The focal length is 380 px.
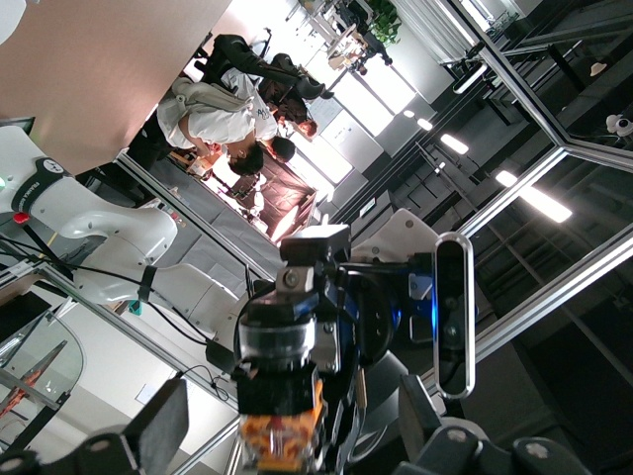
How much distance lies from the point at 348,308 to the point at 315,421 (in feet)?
0.23

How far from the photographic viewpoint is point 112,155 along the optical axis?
1.40 meters

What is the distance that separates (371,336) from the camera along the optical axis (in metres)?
0.21

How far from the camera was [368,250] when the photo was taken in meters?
0.27

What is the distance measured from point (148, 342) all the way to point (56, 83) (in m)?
1.31

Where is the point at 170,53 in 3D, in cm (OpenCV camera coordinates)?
(-46.3, -58.3, 118.1)

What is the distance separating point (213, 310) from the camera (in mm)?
746

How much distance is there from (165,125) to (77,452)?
2.52 m

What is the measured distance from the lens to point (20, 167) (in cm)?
75.2

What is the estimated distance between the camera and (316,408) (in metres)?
0.13

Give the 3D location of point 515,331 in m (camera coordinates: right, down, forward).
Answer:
(0.472, 0.215, 0.917)

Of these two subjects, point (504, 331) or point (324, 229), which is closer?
point (324, 229)

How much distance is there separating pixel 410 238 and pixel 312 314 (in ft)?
0.46

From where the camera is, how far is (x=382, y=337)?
0.688 feet

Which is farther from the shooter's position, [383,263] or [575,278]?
[575,278]

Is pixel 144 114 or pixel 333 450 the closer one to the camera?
pixel 333 450

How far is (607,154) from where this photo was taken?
3.440ft
